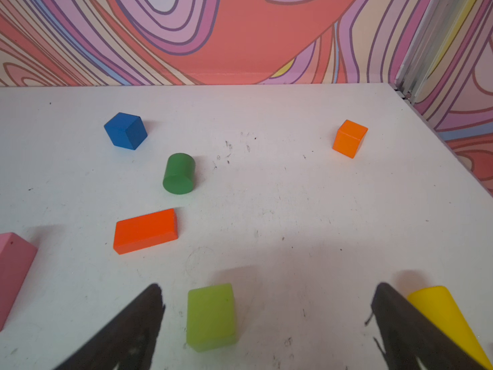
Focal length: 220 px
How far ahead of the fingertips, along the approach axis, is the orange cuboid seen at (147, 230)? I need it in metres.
0.096 m.
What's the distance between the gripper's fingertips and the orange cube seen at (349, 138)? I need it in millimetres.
229 mm.
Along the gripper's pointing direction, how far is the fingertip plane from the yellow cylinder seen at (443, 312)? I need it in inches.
1.4 in.
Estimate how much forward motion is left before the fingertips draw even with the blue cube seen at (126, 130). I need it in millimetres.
197 mm.
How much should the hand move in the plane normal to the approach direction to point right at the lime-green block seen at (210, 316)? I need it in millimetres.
38 mm left, 59 mm down.
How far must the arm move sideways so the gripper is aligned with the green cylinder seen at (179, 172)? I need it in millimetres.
91 mm left.
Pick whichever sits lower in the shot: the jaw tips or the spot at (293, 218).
The jaw tips.
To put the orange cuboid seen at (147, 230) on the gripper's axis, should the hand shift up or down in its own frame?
Down.
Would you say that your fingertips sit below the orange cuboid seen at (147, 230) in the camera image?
Yes.
